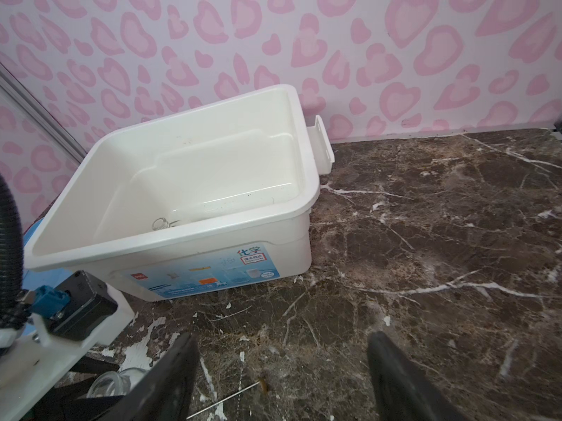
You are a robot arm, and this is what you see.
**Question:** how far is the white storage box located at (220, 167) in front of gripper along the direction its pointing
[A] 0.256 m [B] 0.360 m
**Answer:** B

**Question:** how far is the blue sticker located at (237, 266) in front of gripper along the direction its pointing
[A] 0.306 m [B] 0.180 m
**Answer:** B

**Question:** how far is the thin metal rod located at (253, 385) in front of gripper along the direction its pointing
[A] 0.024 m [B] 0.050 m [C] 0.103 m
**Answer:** C

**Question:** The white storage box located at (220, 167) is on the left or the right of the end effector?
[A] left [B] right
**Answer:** A

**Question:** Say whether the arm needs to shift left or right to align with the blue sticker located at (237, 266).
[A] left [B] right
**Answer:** A

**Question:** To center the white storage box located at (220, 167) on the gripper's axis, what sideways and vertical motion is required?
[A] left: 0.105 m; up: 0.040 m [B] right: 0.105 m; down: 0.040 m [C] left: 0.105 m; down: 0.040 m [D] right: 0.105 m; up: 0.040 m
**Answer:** C

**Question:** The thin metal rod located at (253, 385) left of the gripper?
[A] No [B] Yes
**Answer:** B

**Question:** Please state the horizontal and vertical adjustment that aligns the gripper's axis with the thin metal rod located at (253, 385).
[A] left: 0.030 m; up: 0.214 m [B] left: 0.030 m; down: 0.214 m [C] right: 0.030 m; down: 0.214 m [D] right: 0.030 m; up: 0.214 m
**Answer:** B

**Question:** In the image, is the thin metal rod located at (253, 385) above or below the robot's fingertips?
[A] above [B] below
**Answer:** B

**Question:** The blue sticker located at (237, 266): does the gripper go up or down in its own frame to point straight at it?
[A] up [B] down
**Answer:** B

